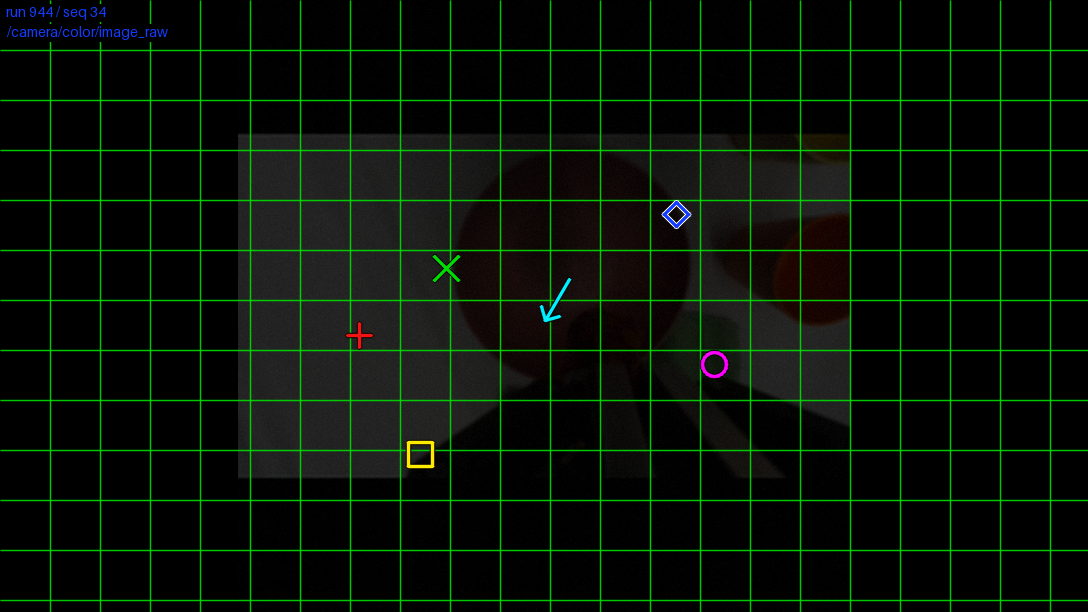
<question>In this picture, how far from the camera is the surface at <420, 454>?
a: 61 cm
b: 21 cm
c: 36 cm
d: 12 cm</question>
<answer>c</answer>
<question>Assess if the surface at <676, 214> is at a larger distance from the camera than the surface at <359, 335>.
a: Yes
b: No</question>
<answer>b</answer>
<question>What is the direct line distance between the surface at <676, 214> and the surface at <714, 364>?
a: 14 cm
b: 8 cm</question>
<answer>a</answer>
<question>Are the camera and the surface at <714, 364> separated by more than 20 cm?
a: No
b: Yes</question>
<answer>b</answer>
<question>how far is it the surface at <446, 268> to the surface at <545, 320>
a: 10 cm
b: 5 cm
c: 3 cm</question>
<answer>a</answer>
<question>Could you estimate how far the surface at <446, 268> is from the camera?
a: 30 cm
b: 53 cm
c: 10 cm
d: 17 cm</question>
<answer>a</answer>
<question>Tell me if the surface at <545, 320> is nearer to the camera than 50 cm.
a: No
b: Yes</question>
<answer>b</answer>
